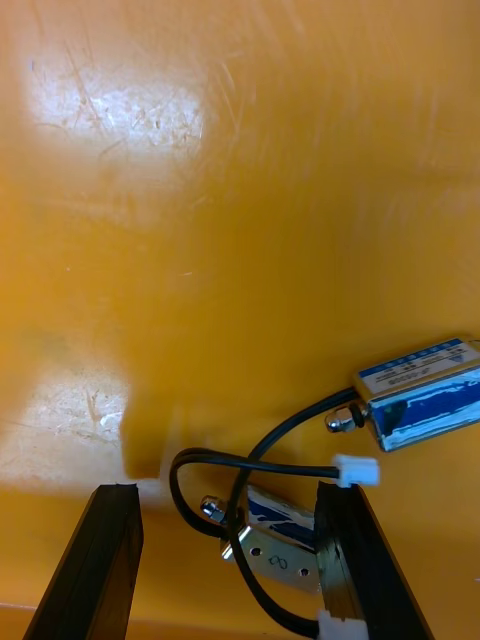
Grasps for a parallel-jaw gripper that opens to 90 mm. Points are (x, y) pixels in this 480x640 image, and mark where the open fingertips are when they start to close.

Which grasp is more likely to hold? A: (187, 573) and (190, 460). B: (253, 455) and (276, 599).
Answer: B

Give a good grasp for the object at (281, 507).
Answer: [[160, 485], [354, 568]]

